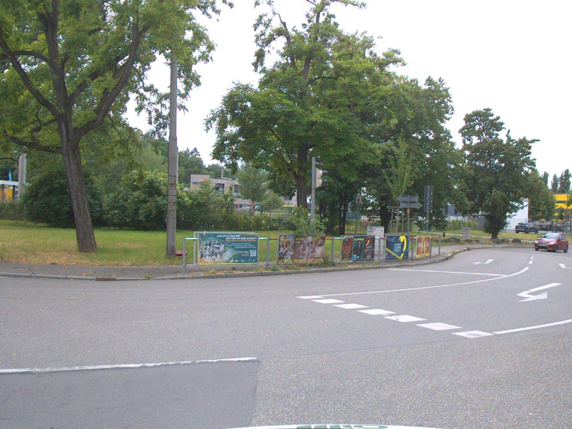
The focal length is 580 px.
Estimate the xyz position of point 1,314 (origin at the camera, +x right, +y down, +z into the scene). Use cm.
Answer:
(-433, 145, 902)

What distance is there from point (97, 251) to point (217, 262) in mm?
5357

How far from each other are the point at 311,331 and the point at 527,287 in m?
7.68

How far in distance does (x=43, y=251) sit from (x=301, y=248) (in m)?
8.94

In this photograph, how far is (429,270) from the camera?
62.8 feet

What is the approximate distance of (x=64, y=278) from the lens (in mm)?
15699

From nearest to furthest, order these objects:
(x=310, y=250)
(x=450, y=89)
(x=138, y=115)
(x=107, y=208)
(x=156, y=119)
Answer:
(x=310, y=250), (x=156, y=119), (x=138, y=115), (x=107, y=208), (x=450, y=89)

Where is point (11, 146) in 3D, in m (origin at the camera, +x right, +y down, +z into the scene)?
(-11.08, -2.62, 23.89)

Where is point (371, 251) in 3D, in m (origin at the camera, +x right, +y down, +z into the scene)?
(3.07, 1.27, 20.61)

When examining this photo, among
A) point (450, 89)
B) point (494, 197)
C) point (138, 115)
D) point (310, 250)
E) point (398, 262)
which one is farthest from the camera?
point (494, 197)

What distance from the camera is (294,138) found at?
24671 millimetres

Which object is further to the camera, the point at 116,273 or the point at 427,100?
the point at 427,100

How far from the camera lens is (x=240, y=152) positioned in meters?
26.0

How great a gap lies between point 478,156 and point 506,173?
117 inches

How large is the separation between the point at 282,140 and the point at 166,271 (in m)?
8.99

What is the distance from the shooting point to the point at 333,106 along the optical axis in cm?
2511

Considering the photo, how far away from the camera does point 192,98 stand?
20.0 m

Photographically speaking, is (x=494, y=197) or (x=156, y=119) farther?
(x=494, y=197)

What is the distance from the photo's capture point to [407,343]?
7155 millimetres

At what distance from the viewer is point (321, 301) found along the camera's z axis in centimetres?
1095

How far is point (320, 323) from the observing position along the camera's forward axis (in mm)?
8597

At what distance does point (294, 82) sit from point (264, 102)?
1.58m
